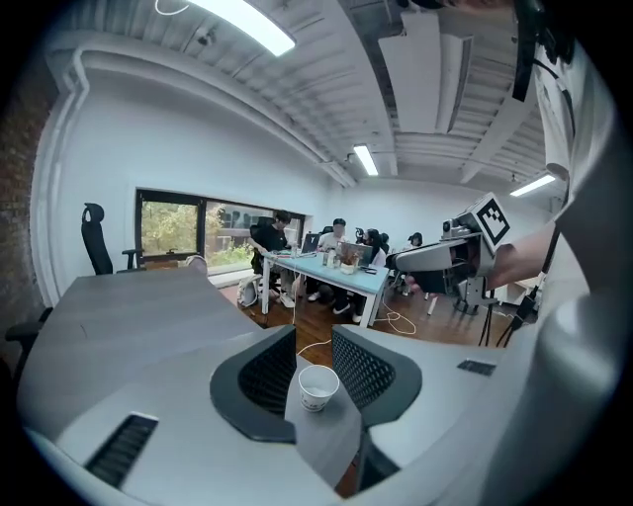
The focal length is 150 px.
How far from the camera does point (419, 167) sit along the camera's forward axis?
3.043 m

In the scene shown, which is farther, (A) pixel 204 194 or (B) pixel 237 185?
(B) pixel 237 185

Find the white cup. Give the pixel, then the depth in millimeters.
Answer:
(318, 387), 251 millimeters

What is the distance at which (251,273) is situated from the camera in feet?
8.534

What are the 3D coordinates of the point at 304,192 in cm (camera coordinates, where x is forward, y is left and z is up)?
(342.0, 16.7, 138.6)

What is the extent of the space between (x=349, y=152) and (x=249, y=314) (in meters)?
3.749

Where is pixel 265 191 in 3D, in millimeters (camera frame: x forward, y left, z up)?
(2541, 827, 1072)

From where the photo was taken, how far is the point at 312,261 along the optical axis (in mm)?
1470

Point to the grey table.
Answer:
[128, 316]

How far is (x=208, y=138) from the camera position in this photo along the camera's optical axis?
4.779ft

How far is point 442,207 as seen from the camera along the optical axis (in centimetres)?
293.4

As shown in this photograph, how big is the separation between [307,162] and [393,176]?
7.668 feet

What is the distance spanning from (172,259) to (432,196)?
537.8 centimetres

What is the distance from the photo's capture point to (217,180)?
5.808ft

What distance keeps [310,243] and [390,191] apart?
128.74 inches

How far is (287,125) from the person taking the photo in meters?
1.606

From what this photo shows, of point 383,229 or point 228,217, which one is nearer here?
point 228,217

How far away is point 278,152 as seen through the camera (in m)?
2.520

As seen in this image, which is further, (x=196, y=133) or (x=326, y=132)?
(x=326, y=132)
